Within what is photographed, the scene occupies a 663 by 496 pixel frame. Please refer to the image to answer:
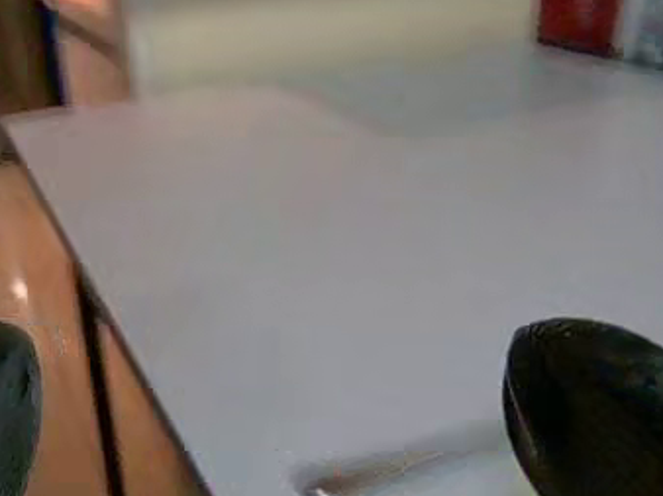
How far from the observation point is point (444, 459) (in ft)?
1.070

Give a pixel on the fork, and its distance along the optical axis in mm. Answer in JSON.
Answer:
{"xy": [383, 469], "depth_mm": 320}

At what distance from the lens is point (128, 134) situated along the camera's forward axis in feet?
2.544

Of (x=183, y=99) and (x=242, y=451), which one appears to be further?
(x=183, y=99)

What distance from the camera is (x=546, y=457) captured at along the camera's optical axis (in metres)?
0.097

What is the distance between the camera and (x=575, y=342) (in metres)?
0.093

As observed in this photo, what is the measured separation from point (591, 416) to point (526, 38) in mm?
1093

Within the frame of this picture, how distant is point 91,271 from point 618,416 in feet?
1.472

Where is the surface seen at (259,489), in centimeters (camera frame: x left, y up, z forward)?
(2.8, -9.5, 31.0)

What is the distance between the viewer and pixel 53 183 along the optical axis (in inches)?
26.15

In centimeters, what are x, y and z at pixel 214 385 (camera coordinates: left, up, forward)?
(5.7, -6.6, 37.9)

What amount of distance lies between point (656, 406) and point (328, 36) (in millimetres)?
944

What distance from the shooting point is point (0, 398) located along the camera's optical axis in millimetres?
83

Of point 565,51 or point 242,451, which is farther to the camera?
point 565,51

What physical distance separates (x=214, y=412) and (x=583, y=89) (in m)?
0.637

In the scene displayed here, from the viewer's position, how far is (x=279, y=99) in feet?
2.846

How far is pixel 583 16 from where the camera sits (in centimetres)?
104.6
